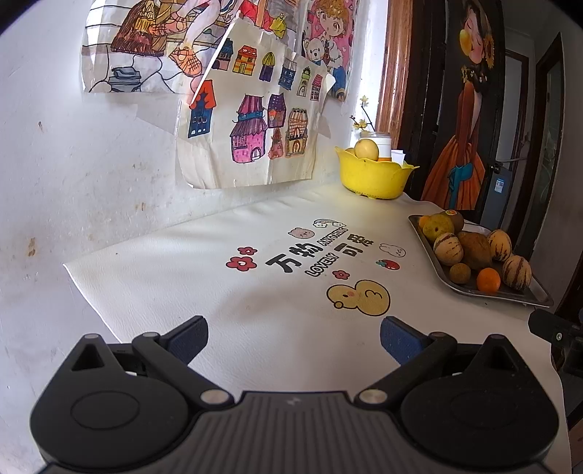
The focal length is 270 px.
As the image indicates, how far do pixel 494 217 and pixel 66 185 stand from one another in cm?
227.9

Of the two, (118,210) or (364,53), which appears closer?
(118,210)

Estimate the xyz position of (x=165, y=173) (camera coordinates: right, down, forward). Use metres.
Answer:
(-0.162, -0.099, 0.304)

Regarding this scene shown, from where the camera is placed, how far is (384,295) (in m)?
0.26

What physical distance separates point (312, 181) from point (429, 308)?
45.7cm

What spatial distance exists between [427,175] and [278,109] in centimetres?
77.5

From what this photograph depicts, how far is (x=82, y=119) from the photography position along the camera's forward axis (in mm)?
184

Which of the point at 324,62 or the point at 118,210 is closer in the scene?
the point at 118,210

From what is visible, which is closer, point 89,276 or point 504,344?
point 504,344

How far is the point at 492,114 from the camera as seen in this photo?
1018mm

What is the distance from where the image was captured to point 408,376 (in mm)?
66

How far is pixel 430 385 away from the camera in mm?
58

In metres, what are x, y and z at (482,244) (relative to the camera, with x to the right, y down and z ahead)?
(0.270, -0.011, 0.317)

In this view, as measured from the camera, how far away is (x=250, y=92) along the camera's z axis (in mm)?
360

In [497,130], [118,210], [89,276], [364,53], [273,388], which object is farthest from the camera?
[497,130]

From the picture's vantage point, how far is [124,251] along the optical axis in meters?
0.26

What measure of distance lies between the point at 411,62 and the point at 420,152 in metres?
0.36

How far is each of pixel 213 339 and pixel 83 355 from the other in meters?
0.12

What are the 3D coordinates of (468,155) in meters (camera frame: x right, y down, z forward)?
(0.838, -0.465, 1.041)

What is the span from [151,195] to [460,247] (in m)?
0.41

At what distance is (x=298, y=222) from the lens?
0.42 metres

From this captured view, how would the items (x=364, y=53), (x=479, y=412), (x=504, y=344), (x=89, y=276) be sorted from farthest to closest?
1. (x=364, y=53)
2. (x=89, y=276)
3. (x=504, y=344)
4. (x=479, y=412)

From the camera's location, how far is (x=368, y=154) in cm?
55.2
